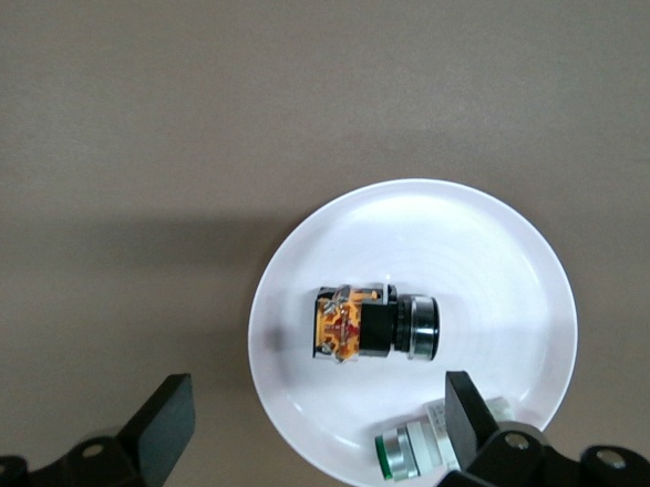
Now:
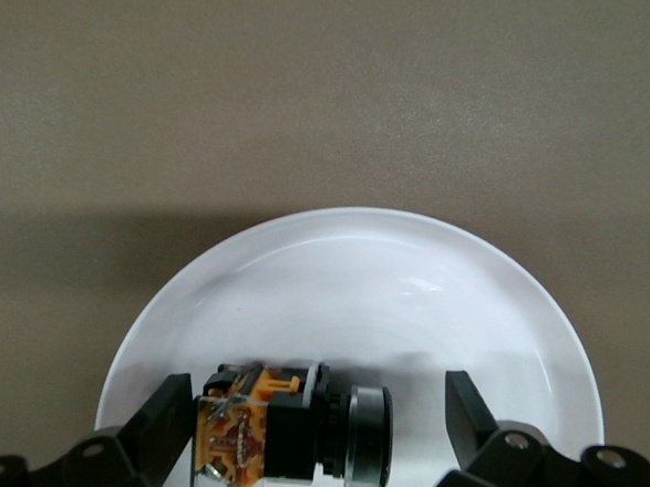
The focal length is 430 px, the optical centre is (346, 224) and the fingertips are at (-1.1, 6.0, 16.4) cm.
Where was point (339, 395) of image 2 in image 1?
[404, 301]
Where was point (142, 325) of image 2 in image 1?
[272, 264]
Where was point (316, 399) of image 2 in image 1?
[390, 301]
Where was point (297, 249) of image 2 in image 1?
[370, 208]
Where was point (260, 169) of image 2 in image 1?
[345, 156]
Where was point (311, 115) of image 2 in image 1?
[379, 119]
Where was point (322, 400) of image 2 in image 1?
[394, 303]
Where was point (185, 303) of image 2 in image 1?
[297, 248]
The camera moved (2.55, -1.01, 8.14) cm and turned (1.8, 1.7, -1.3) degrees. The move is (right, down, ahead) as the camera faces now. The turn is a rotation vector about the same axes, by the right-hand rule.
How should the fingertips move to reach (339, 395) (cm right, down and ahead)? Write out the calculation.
In image 1: (404, 301)
Lens distortion: small
Without the rotation = (404, 301) rotated by (-1.8, -1.7, 1.3) degrees = (389, 316)
Parallax in y = 316 − 395 = -79 px
Pixels from centre = 316 − 224 = 92 px
Depth = (focal length × move down − pixels from centre × move ahead) ÷ parallax = (430 × (-1.01) − 92 × 8.14) ÷ (-79) = (-434.3 − 748.88) ÷ (-79) = -1183.18 ÷ (-79) = 15.0 cm
Right of the camera = (x − centre x) × depth ÷ focal length = (339 − 346) × 15.0 ÷ 430 = -0.2 cm
Down from the camera = (y − centre y) × depth ÷ focal length = (395 − 224) × 15.0 ÷ 430 = 6.0 cm
Offset = (right, down, depth) − fingertips = (-0.2, 6.0, 15.0) − (-1.1, 6.0, 16.4) = (0.9, 0.0, -1.4) cm
If I closed now, would that point be between the fingertips? yes
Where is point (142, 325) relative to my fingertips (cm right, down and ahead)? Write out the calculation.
In image 1: (272, 264)
Lens distortion: small
Without the rotation = (272, 264) rotated by (-1.8, -1.7, 1.3) degrees = (257, 276)
Parallax in x = 257 − 142 = 115 px
Pixels from centre = 257 − 346 = -89 px
Depth = (focal length × move right − pixels from centre × move ahead) ÷ parallax = (430 × 2.55 − (-89) × 8.14) ÷ 115 = (1096.5 − (-724.46)) ÷ 115 = 1820.96 ÷ 115 = 15.8 cm
Right of the camera = (x − centre x) × depth ÷ focal length = (142 − 346) × 15.8 ÷ 430 = -7.5 cm
Down from the camera = (y − centre y) × depth ÷ focal length = (325 − 224) × 15.8 ÷ 430 = 3.7 cm
Offset = (right, down, depth) − fingertips = (-7.5, 3.7, 15.8) − (-1.1, 6.0, 16.4) = (-6.4, -2.3, -0.6) cm
If I closed now, would that point be between the fingertips? no
